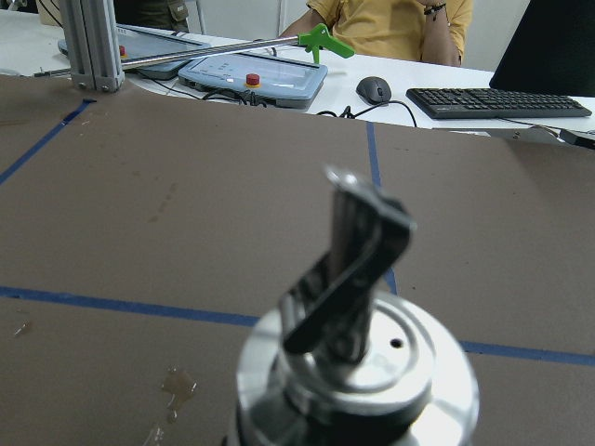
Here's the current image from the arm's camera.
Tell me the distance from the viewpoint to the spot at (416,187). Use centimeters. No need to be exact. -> 52 cm
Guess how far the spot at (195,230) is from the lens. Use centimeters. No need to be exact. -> 41 cm
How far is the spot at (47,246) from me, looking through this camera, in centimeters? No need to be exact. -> 37 cm
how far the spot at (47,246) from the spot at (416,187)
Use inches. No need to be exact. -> 16 in
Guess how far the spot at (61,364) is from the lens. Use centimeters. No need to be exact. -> 29 cm
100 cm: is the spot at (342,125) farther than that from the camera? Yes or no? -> No
